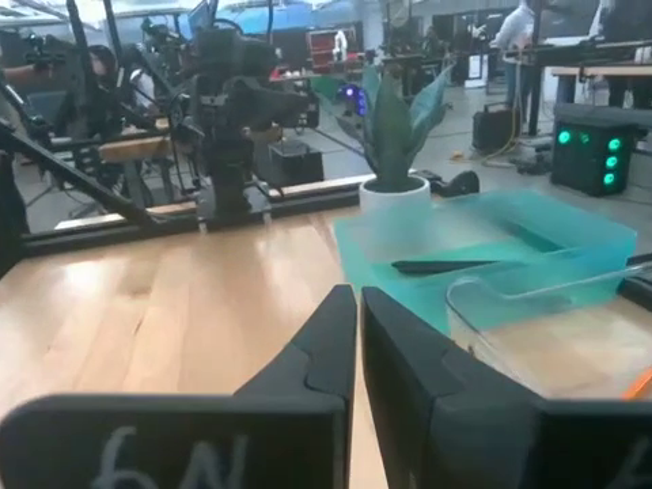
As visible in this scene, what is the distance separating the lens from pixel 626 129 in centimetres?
302.7

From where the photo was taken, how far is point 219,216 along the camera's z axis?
0.707 m

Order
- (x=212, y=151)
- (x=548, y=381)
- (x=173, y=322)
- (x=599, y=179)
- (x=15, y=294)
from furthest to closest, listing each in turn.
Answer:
(x=599, y=179) → (x=212, y=151) → (x=15, y=294) → (x=173, y=322) → (x=548, y=381)

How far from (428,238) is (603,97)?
141.86 inches

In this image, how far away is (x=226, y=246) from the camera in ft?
2.098

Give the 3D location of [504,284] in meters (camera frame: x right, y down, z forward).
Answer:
(0.156, 0.035, 0.392)

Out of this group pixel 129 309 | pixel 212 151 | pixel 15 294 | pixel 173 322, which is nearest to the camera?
pixel 173 322

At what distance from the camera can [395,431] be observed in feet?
0.247

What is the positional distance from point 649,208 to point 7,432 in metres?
3.579

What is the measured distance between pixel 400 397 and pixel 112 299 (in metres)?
0.517

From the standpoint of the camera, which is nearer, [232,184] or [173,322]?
[173,322]

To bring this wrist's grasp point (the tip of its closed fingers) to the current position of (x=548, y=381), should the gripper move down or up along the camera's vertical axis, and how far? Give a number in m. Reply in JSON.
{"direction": "down", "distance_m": 0.083}

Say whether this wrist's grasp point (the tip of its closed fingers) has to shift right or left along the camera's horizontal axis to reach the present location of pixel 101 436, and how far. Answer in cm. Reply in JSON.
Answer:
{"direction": "left", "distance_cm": 2.4}

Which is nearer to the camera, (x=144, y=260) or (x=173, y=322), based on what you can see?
(x=173, y=322)

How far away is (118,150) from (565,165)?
10.213 ft

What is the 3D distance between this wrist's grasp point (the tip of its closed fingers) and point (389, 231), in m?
0.451

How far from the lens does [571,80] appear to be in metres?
3.552

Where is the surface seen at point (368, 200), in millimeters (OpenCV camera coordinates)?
(55, -58, 584)

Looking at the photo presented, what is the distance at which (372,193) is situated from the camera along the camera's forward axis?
0.576 m

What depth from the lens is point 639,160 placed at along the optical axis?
3257mm

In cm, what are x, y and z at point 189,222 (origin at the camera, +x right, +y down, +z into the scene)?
(-22.3, -3.7, 71.5)

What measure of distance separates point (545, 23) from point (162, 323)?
4.553 m

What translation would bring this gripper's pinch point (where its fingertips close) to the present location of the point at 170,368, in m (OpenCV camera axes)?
(-0.143, 0.090, 0.272)

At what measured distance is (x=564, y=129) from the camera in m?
3.348

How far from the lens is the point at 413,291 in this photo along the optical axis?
371mm

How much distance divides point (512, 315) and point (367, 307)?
35.5cm
